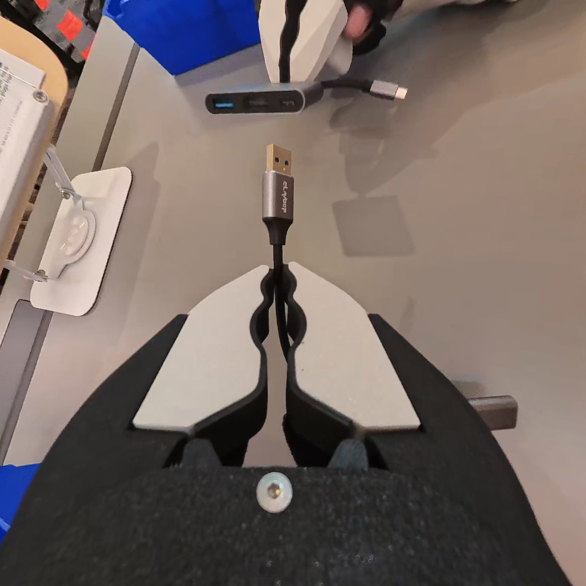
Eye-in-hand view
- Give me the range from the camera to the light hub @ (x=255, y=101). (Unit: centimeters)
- About 15.3 centimeters from the camera.
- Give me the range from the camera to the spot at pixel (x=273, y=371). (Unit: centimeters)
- About 25.9 centimeters from the camera.
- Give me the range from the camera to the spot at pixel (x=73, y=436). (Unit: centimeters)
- About 5.9 centimeters from the camera.
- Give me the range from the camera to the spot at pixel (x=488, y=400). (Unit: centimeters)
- About 18.3 centimeters from the camera.
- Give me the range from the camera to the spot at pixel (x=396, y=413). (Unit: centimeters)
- About 6.7 centimeters from the camera.
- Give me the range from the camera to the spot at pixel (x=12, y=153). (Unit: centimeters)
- About 27.1 centimeters from the camera.
